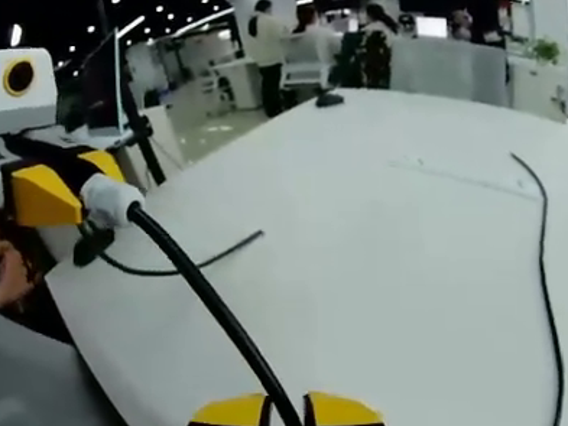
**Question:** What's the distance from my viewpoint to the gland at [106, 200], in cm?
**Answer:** 10.6cm

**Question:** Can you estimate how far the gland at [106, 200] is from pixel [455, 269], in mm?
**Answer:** 347mm

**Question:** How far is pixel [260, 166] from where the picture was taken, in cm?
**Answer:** 64.3cm

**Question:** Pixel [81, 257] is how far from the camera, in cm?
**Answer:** 47.2cm

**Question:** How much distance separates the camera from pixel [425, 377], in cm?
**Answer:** 21.8cm

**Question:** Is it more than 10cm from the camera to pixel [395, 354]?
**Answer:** yes

